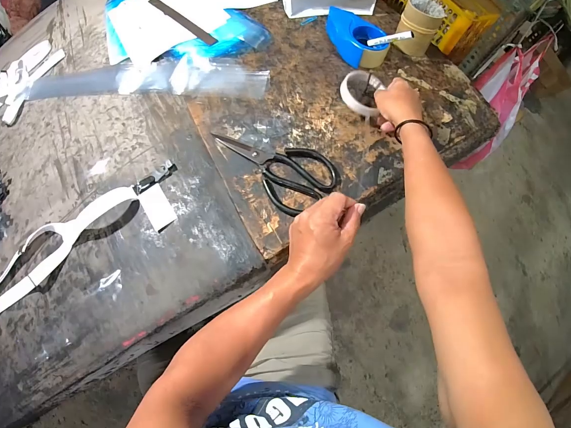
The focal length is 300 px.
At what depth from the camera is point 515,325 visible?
1.181 m

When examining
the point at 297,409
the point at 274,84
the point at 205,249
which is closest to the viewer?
the point at 297,409

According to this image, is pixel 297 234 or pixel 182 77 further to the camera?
pixel 182 77

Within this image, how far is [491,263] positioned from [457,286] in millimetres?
1342

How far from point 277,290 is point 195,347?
0.117 meters

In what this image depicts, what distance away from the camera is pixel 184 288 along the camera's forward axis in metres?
0.425

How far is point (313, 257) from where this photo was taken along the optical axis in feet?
1.170

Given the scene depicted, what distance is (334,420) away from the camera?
0.875 ft

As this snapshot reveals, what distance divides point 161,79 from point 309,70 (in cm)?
29.3

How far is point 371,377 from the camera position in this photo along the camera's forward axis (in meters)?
1.095

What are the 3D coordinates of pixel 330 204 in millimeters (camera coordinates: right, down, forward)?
(54, -12, 363)

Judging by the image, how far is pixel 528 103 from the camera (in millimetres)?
1450

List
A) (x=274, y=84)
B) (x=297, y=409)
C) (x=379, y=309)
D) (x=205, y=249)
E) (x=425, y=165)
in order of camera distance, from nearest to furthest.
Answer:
(x=297, y=409) → (x=425, y=165) → (x=205, y=249) → (x=274, y=84) → (x=379, y=309)

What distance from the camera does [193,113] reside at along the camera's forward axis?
0.519 metres

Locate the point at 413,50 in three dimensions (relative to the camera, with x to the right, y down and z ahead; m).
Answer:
(0.270, -0.367, 0.552)

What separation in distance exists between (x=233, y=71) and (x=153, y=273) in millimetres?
399

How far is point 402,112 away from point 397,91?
49mm

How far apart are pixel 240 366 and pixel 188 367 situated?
2.51 inches

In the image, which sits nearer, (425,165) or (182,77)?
(425,165)

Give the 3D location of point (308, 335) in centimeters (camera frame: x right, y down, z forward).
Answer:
(4.1, 22.5, 53.0)

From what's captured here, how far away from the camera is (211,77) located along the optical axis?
53.9 cm

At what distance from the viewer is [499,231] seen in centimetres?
129.1
